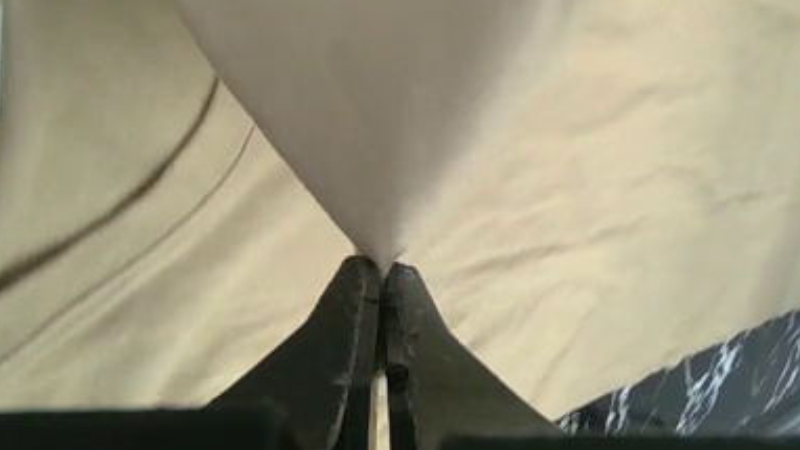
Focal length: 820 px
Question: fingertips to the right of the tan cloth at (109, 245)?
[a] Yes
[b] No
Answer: [a]

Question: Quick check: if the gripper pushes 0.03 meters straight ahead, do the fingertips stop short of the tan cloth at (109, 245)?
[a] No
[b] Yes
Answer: [b]

